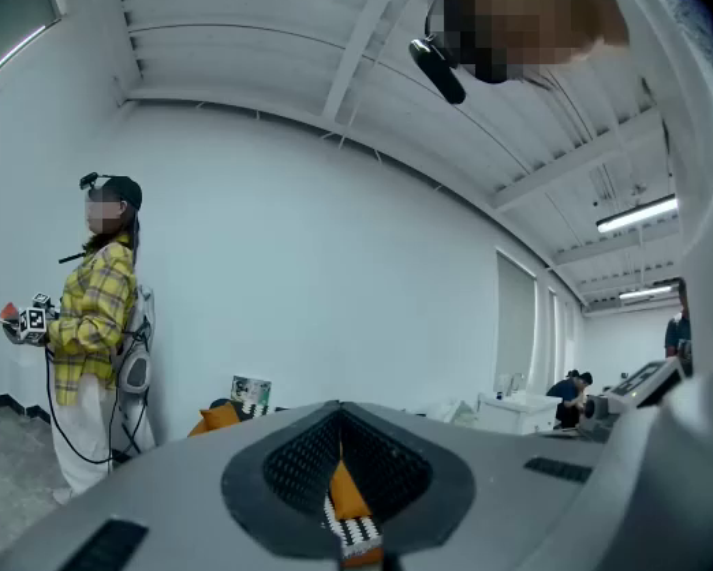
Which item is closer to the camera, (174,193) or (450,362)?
(174,193)

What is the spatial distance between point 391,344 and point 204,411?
118.8 centimetres

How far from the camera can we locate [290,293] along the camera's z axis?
3.949 ft

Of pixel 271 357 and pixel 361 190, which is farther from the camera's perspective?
pixel 361 190

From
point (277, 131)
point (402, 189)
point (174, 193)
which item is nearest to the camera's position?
point (174, 193)

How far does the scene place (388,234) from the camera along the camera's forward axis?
63.12 inches

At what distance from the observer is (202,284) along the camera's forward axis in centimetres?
100.5

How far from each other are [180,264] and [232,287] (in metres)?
0.356

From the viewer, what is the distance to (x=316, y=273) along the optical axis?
1.296 metres

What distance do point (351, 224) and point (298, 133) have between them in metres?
0.960

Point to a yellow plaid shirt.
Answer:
(93,329)

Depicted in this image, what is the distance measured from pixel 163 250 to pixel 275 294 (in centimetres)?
75.7

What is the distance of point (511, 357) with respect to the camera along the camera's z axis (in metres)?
2.000

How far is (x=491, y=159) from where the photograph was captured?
163.4 cm

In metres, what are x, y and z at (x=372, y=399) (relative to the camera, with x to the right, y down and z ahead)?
(0.113, 0.758, 1.257)

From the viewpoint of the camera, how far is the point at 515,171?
5.458 ft

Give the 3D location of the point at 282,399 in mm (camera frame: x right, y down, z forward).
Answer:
(-423, 658, 1039)

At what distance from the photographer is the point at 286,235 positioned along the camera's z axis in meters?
1.273
